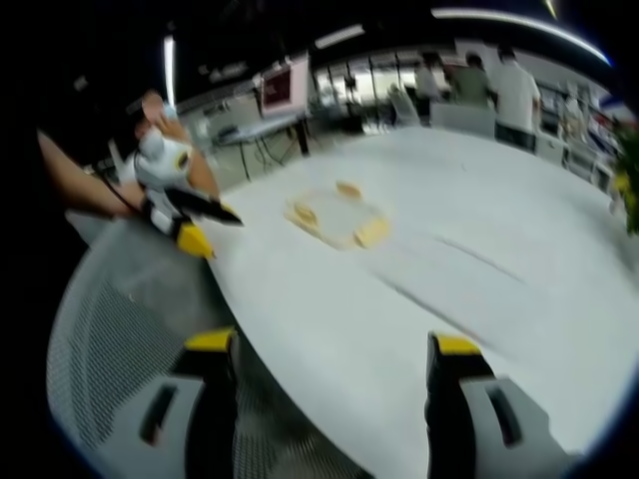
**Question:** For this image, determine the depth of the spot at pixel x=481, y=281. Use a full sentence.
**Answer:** The spot at pixel x=481, y=281 lies at roughly 19.7 cm from the camera.

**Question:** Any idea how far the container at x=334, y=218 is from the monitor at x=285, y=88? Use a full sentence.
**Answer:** The container at x=334, y=218 and the monitor at x=285, y=88 are 66.6 cm apart.

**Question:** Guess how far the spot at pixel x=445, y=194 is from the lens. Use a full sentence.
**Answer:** Measured from the camera, the spot at pixel x=445, y=194 is 35.8 cm away.

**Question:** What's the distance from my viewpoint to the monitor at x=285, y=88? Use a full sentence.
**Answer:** Relative to the camera, the monitor at x=285, y=88 sits at a depth of 65.5 cm.

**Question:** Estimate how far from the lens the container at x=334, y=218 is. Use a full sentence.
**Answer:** In this image, the depth of the container at x=334, y=218 is roughly 35.1 cm.

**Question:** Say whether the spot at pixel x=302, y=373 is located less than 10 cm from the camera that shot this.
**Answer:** No.

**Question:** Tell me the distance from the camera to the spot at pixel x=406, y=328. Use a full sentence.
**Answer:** Seen from the camera, the spot at pixel x=406, y=328 lies at a depth of 18.1 cm.

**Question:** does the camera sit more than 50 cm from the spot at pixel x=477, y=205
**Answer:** No.

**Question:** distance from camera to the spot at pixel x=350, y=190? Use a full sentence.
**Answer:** From the look of it, the spot at pixel x=350, y=190 is 35.8 cm from the camera.

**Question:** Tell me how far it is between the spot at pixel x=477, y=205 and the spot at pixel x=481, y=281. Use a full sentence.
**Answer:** The distance from the spot at pixel x=477, y=205 to the spot at pixel x=481, y=281 is 19.1 cm.

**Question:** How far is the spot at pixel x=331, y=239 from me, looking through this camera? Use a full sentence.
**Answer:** The spot at pixel x=331, y=239 has a depth from the camera of 30.5 cm.

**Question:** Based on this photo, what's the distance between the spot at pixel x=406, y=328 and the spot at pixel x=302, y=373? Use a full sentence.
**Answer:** The Euclidean distance from the spot at pixel x=406, y=328 to the spot at pixel x=302, y=373 measures 10.7 cm.

